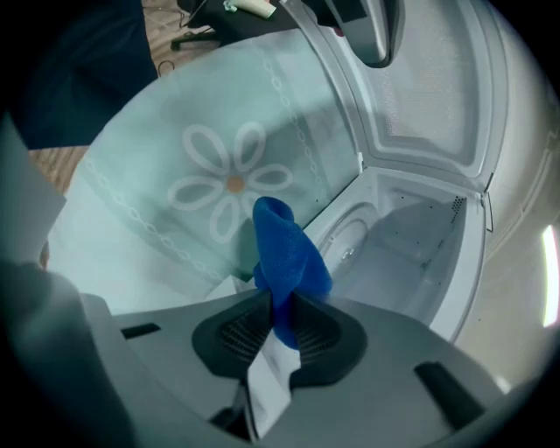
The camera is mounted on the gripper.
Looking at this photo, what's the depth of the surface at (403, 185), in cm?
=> 20
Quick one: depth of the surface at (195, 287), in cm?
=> 18
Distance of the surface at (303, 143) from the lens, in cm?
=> 18
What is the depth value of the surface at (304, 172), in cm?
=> 20
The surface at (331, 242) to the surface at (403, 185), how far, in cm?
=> 18
